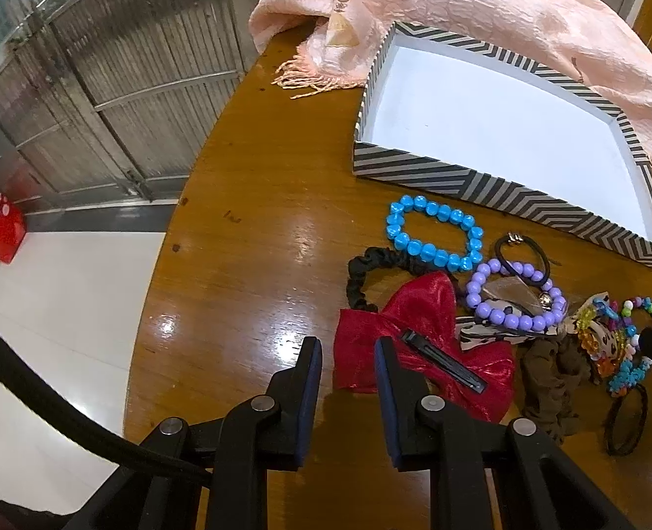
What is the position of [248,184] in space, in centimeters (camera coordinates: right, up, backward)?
(-6.0, 6.1, -22.2)

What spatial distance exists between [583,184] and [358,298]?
0.814 ft

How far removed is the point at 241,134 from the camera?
0.809 feet

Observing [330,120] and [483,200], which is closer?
[483,200]

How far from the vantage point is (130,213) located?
1242mm

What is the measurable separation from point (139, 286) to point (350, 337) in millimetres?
1233

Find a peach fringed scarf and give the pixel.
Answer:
[472, 7]

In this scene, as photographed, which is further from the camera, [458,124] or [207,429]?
[458,124]

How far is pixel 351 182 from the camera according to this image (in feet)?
0.706

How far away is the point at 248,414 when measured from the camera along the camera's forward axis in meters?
0.072

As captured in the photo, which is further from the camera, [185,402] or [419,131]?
[419,131]

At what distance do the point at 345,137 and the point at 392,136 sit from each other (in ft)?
0.128

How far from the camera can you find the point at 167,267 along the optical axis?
0.655 ft

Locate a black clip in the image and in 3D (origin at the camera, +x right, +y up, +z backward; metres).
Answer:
(446, 362), at (0.061, -0.050, -0.140)

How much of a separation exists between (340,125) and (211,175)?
116mm

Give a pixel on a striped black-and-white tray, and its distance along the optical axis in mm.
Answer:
(428, 179), 191 mm

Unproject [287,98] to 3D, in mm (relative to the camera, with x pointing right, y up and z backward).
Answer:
(-41, 163, -264)

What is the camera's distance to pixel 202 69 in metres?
0.652

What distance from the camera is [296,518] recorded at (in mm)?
130

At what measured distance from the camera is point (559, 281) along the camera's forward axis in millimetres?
173
